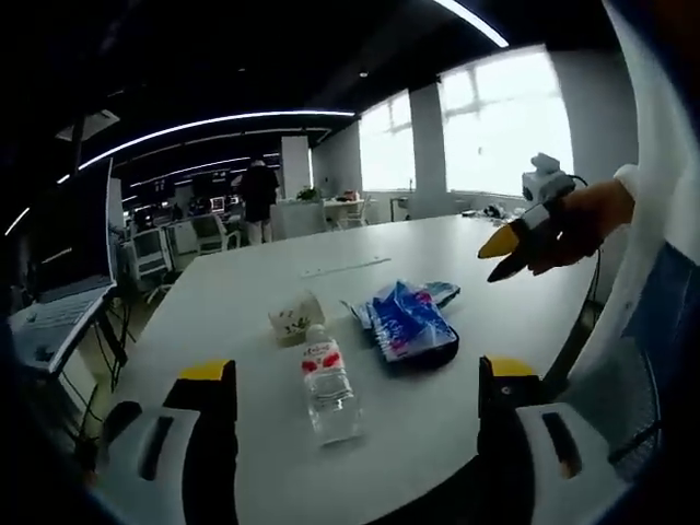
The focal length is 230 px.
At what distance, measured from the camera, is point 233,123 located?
3806 millimetres

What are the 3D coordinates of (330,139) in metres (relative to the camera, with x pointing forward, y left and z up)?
(5.617, 0.734, 3.263)

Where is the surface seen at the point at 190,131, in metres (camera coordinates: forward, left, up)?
(3.408, 3.597, 2.762)

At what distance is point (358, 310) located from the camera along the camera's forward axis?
0.388m

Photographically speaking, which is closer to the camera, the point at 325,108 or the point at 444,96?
the point at 444,96

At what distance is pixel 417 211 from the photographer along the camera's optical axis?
10.461 feet

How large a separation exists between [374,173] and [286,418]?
4.579 metres

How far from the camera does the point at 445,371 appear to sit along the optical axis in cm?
26.9

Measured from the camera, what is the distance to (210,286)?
2.003 feet

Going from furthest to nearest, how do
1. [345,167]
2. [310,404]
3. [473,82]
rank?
[345,167], [473,82], [310,404]

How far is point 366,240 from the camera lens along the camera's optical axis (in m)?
1.021

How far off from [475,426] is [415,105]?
3777 millimetres

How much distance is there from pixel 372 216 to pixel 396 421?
12.910ft

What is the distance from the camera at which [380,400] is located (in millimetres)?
236

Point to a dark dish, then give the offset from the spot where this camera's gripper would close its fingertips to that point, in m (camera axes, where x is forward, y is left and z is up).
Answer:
(420, 352), offset (0.154, -0.085, -0.071)

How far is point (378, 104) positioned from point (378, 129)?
0.544 m

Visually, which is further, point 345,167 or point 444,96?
point 345,167

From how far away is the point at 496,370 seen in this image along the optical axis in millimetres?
88

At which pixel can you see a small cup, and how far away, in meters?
(296, 317), 0.354 meters
